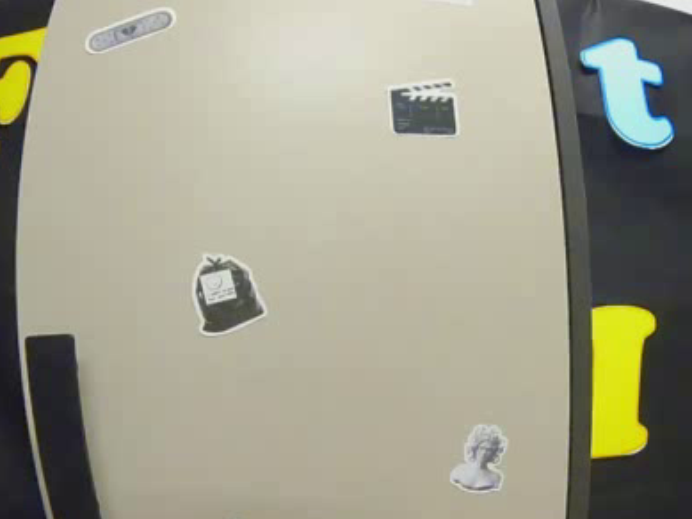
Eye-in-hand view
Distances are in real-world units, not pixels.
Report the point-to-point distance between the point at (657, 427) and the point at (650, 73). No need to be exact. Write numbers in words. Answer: Seven hundred eighty-two millimetres
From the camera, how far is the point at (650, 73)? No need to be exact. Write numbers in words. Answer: Nine hundred eighty-five millimetres
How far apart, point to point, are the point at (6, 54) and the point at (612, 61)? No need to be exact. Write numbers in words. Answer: One thousand one hundred twenty-two millimetres
